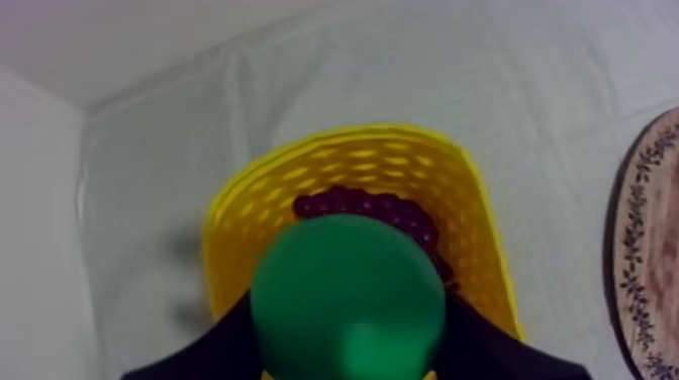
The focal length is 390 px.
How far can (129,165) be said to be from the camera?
42.2cm

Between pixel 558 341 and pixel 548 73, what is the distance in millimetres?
259

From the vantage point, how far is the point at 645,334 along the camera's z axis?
26.7 cm

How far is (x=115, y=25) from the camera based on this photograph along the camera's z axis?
0.35 meters

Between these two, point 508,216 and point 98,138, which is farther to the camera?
point 98,138

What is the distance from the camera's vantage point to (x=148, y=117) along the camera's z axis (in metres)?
0.43

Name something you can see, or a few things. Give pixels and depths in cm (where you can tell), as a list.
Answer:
- yellow basket (344, 133): 27.0 cm
- green pear (349, 297)

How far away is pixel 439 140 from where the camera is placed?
25.2 cm

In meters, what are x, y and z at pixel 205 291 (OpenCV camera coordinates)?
(-0.134, 0.099, 0.370)

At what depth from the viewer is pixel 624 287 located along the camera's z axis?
27.9cm

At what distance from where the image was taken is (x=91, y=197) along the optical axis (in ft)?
1.40

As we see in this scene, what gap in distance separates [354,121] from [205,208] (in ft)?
0.57

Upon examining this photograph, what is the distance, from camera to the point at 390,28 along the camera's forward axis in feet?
1.26

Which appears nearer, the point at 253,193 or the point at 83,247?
the point at 253,193

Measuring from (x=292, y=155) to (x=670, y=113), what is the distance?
1.271 ft

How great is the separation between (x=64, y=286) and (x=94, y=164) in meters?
0.16

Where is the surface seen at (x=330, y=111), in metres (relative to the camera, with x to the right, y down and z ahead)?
(-0.008, -0.081, 0.381)

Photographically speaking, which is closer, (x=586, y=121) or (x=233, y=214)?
(x=233, y=214)
